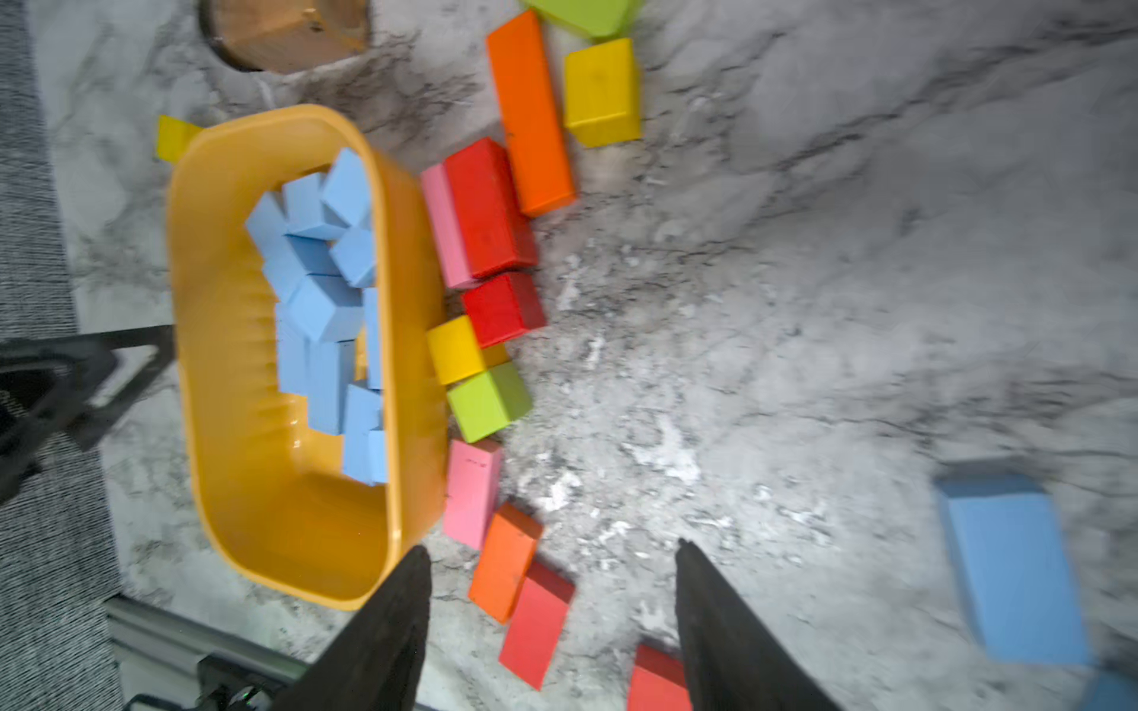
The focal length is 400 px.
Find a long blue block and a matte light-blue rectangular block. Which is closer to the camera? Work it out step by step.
Long blue block: at (329, 356), depth ≈ 27.3 cm
Matte light-blue rectangular block: at (345, 194), depth ≈ 21.6 cm
Compare the depths: 21.6 < 27.3
Closer: matte light-blue rectangular block
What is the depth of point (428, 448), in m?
0.23
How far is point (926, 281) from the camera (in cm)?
16.2
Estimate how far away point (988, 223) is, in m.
0.15
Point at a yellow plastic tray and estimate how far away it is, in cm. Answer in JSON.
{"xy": [317, 534], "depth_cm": 28.1}
